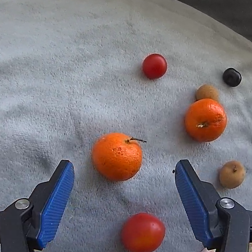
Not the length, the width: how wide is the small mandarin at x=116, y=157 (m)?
0.038 m wide.

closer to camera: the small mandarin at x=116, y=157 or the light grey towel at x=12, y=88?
The small mandarin sits closer.

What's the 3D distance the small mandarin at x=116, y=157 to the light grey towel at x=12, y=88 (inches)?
Close to 4.4 in.

